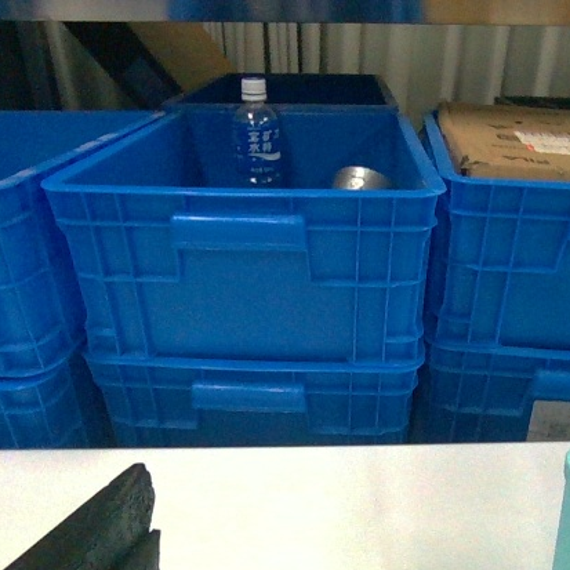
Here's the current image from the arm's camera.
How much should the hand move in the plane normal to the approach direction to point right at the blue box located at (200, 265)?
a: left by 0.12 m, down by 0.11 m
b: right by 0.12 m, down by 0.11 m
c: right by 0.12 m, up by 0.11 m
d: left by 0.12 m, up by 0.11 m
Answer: a
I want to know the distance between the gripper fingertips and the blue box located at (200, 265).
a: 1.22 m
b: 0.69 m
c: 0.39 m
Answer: c
